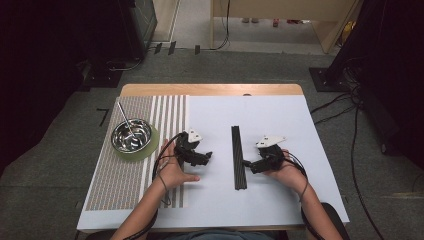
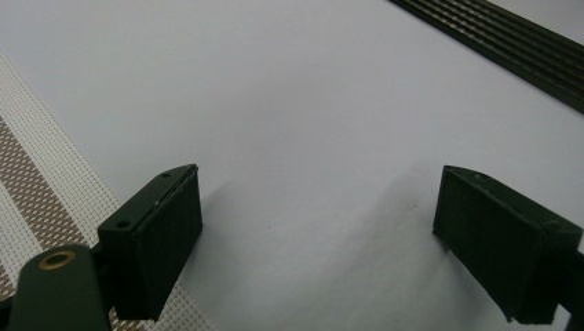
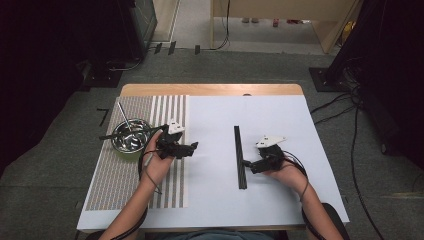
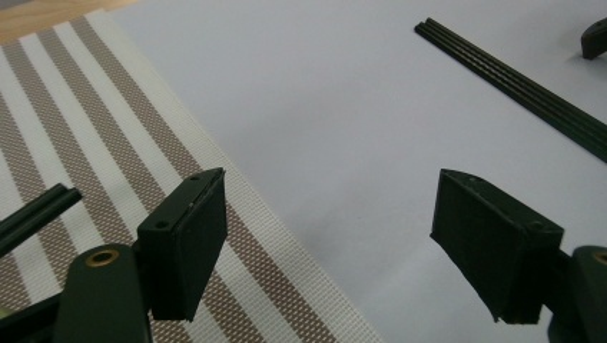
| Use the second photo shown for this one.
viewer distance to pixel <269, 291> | 9 centimeters |
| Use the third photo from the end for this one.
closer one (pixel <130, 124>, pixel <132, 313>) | Pixel <132, 313> |
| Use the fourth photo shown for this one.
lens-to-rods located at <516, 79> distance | 20 centimeters |
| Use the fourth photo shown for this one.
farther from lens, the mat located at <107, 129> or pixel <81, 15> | Pixel <81, 15> |
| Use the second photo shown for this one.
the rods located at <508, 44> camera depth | 14 centimeters |
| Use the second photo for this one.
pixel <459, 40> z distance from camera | 14 centimeters |
